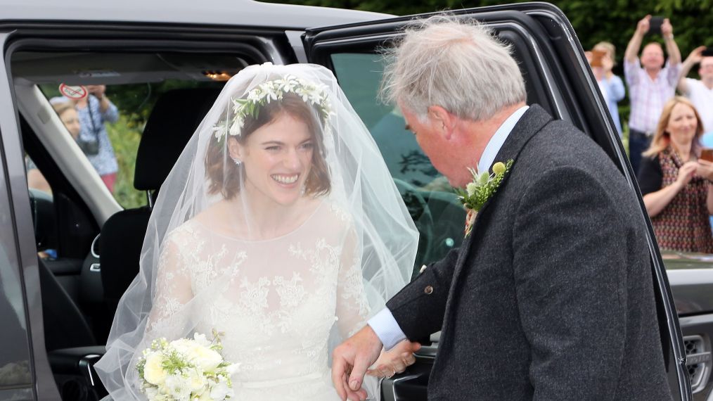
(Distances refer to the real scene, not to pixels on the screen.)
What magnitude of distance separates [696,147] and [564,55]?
4.38 m

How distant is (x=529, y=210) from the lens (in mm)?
1703

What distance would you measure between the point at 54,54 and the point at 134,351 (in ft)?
3.49

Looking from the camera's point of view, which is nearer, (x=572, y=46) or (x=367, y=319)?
(x=572, y=46)

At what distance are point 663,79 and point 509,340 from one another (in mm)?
6991

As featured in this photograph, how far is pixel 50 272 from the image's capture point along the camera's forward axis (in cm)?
346

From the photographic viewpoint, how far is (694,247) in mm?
5461

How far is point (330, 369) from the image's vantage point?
2.67 m

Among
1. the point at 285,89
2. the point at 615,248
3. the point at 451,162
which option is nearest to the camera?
the point at 615,248

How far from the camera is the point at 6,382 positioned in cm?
200

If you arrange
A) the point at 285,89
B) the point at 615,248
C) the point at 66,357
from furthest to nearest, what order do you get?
the point at 66,357
the point at 285,89
the point at 615,248

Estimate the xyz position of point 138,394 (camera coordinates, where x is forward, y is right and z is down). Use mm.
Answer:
(2414, -595, 528)

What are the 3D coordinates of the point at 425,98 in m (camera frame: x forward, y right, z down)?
(1.87, 0.15, -0.22)

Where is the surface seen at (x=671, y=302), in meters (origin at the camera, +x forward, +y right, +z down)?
(2.22, 0.79, 0.25)

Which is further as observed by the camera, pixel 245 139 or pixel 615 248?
pixel 245 139

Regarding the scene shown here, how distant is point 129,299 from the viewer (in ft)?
8.18

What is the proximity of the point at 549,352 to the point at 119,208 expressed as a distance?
3333mm

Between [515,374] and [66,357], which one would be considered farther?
[66,357]

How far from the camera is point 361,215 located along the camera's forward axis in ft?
8.57

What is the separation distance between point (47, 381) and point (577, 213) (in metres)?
1.27

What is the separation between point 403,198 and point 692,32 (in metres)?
9.03

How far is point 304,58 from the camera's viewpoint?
276 cm

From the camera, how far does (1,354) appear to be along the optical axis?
78.4 inches
